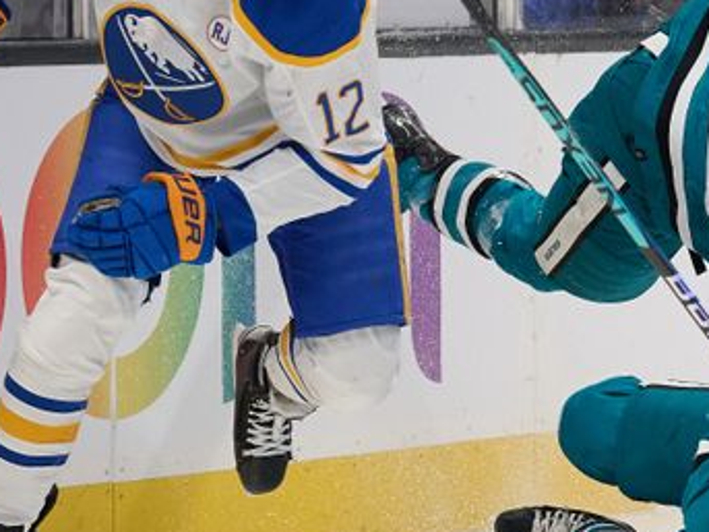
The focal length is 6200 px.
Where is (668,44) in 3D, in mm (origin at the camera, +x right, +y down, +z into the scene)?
(471, -331, 9283)

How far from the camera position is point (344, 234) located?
9.06 meters

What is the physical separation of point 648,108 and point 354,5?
0.77m

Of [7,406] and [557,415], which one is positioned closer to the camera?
[7,406]

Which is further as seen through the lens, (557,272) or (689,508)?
(557,272)

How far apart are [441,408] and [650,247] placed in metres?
1.62

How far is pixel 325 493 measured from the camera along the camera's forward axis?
10229 mm

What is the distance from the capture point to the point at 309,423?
10151 mm

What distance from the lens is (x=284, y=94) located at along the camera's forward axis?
853cm

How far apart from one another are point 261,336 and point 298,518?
69cm

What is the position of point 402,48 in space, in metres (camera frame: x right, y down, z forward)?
(0.08, -0.36, 10.38)

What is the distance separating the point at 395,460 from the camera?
10454 mm

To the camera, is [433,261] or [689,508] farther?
[433,261]

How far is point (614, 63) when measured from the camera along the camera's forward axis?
10323mm

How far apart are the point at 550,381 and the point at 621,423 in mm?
1986

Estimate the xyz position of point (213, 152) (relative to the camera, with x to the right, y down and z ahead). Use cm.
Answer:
(-20, -16, 896)

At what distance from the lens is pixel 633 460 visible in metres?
8.94

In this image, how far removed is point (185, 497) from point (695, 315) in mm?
1378

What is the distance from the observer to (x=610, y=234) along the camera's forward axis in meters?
9.42

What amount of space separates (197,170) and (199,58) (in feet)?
1.12

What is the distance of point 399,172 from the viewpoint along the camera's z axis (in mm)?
9929

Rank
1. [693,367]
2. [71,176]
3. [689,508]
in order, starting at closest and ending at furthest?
[689,508], [71,176], [693,367]

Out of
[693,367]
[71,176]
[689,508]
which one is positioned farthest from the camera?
[693,367]
